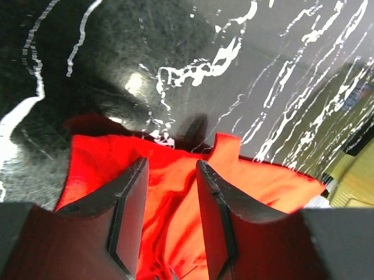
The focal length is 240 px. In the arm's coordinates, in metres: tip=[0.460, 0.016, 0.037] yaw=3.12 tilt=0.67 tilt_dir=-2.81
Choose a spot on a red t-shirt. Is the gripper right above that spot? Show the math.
Red t-shirt: pixel (268, 180)
Where the gripper would land: (158, 150)
Error right in the image: about 0.165 m
Error up in the image: about -0.136 m
Image right, in the arm's axes = (cos(yaw), sin(yaw)) = (cos(3.12), sin(3.12)) = (-1.000, 0.022)
Image up, in the arm's axes = (-sin(yaw), cos(yaw)) = (-0.022, -1.000)
Move = error right * image right + error up * image up = 0.165 * (-1.000, 0.022) + (-0.136) * (-0.022, -1.000) = (-0.162, 0.140) m
Target = tip + move = (0.460, 0.016) + (-0.162, 0.140) = (0.298, 0.156) m
Length of the move = sqrt((-0.162)^2 + 0.140^2) = 0.214 m
Lined up (within 0.02 m)? 0.214 >= 0.02, so no
